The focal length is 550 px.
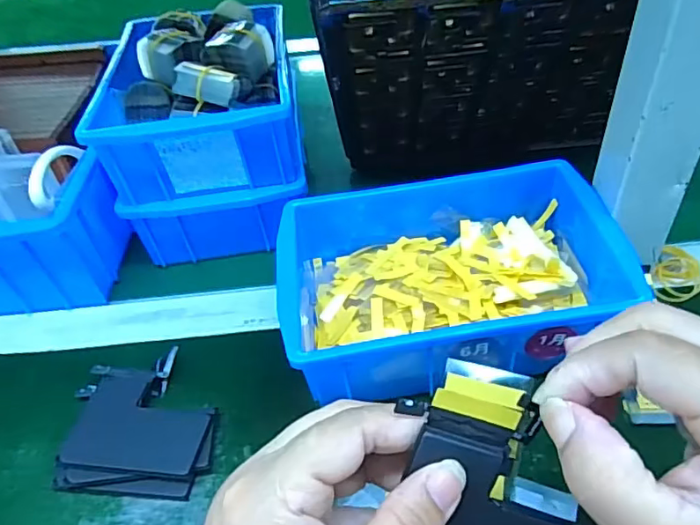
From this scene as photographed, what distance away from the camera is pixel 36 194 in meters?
0.41

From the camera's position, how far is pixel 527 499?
0.616 feet

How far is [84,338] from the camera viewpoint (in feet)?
1.29

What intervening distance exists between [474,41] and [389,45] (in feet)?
0.17

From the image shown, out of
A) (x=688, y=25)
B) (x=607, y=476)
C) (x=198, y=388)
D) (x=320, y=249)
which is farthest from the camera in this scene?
(x=320, y=249)

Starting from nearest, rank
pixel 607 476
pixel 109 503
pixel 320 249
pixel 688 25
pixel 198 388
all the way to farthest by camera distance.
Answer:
pixel 607 476 → pixel 688 25 → pixel 109 503 → pixel 198 388 → pixel 320 249

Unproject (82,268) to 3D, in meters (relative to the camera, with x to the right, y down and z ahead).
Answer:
(-0.180, 0.004, 0.389)

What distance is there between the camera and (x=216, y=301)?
412 millimetres

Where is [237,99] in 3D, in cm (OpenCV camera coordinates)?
(-7.8, -11.3, 39.1)

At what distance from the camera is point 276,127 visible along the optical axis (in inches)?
14.41

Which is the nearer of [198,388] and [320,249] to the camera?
[198,388]

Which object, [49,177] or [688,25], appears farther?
[49,177]

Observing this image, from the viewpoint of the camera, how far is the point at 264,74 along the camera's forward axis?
0.42m

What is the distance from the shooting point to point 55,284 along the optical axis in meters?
0.40

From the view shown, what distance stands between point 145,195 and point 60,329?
115 millimetres

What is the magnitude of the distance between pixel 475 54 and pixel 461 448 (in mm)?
250

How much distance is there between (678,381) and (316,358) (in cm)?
17.7

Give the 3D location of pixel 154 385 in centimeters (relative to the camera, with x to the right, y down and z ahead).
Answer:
(-11.9, 7.6, 34.9)

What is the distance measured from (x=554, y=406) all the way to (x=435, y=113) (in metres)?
0.30

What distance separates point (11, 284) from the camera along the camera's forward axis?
39.3cm

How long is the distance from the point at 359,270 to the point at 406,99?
13.1cm

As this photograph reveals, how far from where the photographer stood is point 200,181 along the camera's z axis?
39.0cm

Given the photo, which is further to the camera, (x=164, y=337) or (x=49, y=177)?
(x=49, y=177)
